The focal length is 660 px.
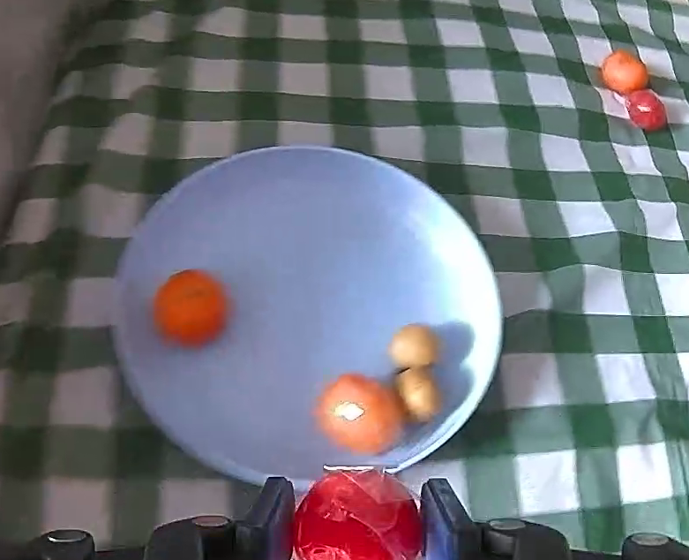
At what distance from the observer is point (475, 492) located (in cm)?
30.8

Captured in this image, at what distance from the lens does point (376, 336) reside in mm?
340

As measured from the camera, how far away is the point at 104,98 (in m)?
0.407

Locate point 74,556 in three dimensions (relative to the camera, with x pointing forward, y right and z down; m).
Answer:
(0.084, -0.040, 0.039)

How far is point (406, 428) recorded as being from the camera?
12.11 inches

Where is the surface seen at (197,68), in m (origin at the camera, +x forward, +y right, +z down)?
(0.430, -0.101, -0.147)

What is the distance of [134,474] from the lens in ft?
0.953

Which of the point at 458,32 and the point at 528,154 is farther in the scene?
the point at 458,32

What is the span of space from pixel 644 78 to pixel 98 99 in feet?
1.311

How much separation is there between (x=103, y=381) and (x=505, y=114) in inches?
12.46

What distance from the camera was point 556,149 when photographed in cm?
43.5

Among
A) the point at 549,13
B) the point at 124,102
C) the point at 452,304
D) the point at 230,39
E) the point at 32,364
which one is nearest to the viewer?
the point at 32,364

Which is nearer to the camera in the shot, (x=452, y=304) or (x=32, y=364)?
(x=32, y=364)

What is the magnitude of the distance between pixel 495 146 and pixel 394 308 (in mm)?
153

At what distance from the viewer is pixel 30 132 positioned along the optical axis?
370 mm

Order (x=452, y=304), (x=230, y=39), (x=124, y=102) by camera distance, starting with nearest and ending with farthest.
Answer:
(x=452, y=304) → (x=124, y=102) → (x=230, y=39)

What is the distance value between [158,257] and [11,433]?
11.8cm

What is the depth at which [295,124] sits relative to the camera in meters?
0.416

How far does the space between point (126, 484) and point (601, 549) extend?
0.238m

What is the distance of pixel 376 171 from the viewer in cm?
37.4

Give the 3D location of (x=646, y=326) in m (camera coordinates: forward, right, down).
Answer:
(0.370, 0.183, 0.026)

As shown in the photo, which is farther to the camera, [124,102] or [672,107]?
[672,107]

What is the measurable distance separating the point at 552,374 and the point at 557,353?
0.014 m
